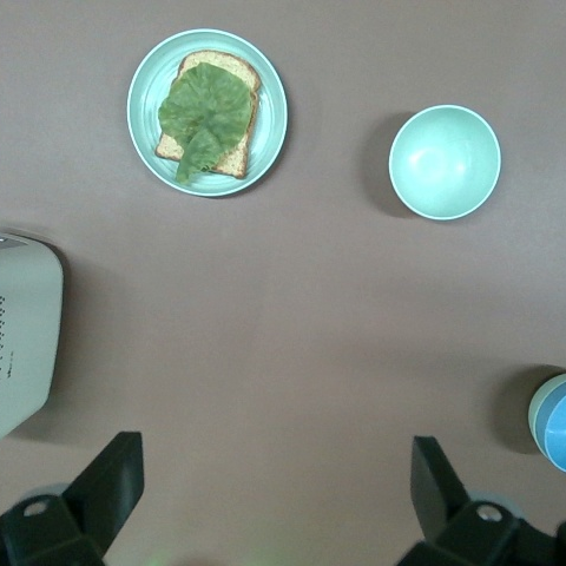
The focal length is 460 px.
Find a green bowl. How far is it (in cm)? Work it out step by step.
Location: (446, 158)
Edge pixels: (404, 202), (485, 121)
Apparent size = √((485 - 404)² + (202 - 121)²) = 115 px
True size ≈ 13.5 cm
Distance = focal length × true size / apparent size = 460 × 13.5 / 115 = 54.0 cm
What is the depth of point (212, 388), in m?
0.650
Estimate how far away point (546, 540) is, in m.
0.102
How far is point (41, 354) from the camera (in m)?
0.587
